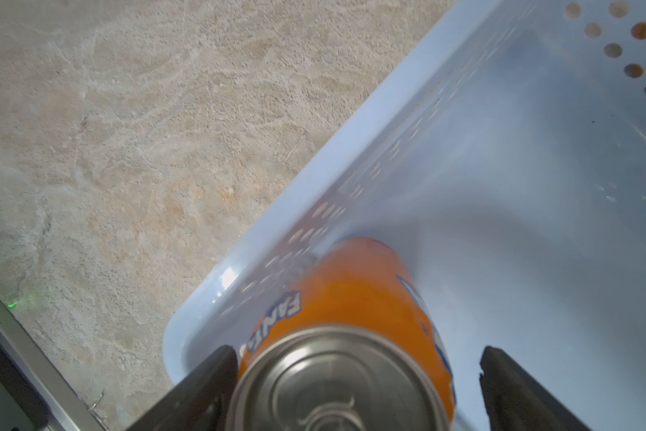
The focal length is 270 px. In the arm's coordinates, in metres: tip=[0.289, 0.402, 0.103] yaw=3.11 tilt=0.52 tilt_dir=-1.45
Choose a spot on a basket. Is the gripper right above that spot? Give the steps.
Basket: at (543, 159)
Where the gripper would land: (359, 359)
Offset right in the image: about 0.108 m
Offset up in the image: about 0.082 m
Image right, in the arm's axes = (cos(yaw), sin(yaw)) = (cos(3.11), sin(3.11)) = (-1.000, 0.032)
Image up, in the arm's axes = (-sin(yaw), cos(yaw)) = (-0.032, -1.000)
Move = offset right * image right + offset up * image up = 0.108 * (-1.000, 0.032) + 0.082 * (-0.032, -1.000) = (-0.111, -0.079) m
Goal = tip + move = (0.289, 0.402) + (-0.111, -0.079) = (0.178, 0.323) m
Distance to move = sqrt((-0.111)^2 + (-0.079)^2) = 0.136 m
Lined up (within 0.02 m)? 0.136 >= 0.02, so no
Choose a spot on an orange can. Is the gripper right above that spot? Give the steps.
Orange can: at (344, 356)
Where the gripper would land: (359, 359)
Offset right in the image: about -0.002 m
Offset up in the image: about 0.016 m
Image right, in the arm's axes = (cos(yaw), sin(yaw)) = (cos(3.11), sin(3.11)) = (-1.000, 0.032)
Image up, in the arm's axes = (-sin(yaw), cos(yaw)) = (-0.032, -1.000)
Move = offset right * image right + offset up * image up = -0.002 * (-1.000, 0.032) + 0.016 * (-0.032, -1.000) = (0.001, -0.016) m
Goal = tip + move = (0.289, 0.402) + (0.001, -0.016) = (0.290, 0.386) m
Distance to move = sqrt(0.001^2 + (-0.016)^2) = 0.016 m
Lined up (within 0.02 m)? 0.016 < 0.02, so yes
